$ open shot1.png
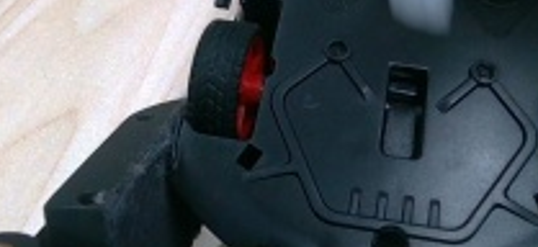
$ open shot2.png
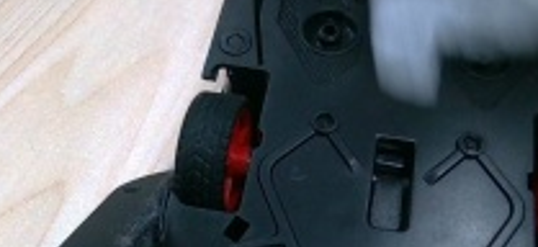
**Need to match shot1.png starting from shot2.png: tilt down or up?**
down

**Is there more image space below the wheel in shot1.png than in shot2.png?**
yes

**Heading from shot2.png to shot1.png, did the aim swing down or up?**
down

